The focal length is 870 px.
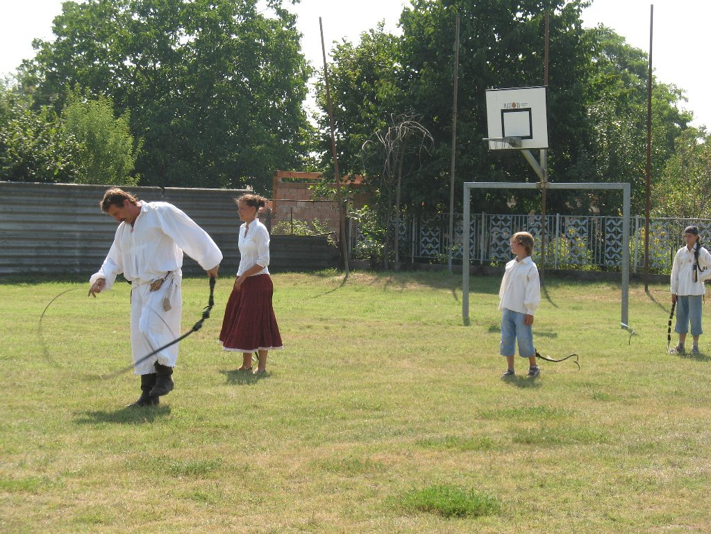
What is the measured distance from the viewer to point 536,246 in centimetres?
2395

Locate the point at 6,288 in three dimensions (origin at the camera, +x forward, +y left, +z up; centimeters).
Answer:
(1919, 771, -47)

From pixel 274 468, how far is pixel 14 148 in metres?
19.8

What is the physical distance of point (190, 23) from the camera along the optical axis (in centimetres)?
4409

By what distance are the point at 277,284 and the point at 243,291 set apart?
12.3 metres

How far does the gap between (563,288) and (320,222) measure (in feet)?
28.2

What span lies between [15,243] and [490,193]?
13087 millimetres

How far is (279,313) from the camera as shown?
15477 millimetres

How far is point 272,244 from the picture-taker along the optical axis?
81.9ft

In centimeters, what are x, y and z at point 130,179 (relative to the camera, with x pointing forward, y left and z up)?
(3136, 814, 317)

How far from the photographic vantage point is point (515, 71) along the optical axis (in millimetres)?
25469

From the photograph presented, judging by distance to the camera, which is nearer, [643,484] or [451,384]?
[643,484]

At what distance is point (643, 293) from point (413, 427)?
15.3m

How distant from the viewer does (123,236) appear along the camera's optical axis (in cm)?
770

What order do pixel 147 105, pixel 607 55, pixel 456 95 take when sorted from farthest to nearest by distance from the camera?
pixel 607 55 → pixel 147 105 → pixel 456 95

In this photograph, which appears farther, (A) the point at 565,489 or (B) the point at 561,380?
(B) the point at 561,380

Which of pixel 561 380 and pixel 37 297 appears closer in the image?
pixel 561 380

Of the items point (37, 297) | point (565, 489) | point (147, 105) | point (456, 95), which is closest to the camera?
point (565, 489)

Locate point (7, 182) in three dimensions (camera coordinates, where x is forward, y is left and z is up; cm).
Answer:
(2086, 835, 203)

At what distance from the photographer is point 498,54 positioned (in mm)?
25469

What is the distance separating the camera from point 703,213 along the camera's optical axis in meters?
29.6

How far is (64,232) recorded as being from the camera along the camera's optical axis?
2164 cm

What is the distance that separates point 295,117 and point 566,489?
141 feet
